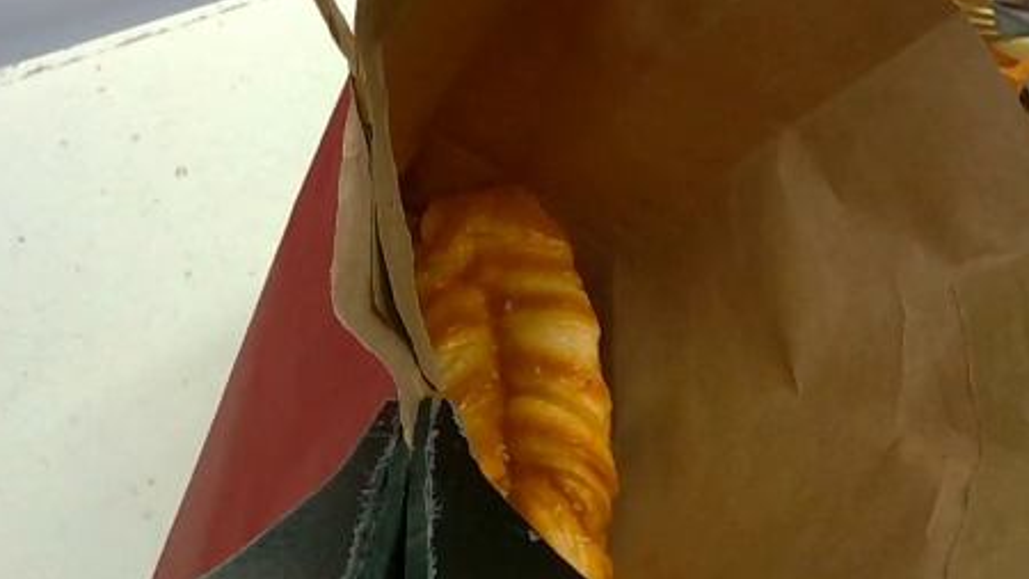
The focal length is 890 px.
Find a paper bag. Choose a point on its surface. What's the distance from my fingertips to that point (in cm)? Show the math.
Where the fingertips would meet: at (431, 408), depth ≈ 14.8 cm
Paper bag: at (881, 403), depth ≈ 29.6 cm
Forward = object depth - fingertip depth = 29.6 - 14.8 = 14.8 cm
Right of the fingertips ≈ 14.2 cm
Down from the fingertips ≈ 2.3 cm
Total distance = √(forward² + right² + down²) = √(14.8² + 14.2² + 2.3²) = 20.6 cm
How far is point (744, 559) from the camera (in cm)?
30.9
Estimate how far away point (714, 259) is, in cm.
36.6
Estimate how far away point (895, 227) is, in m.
0.30
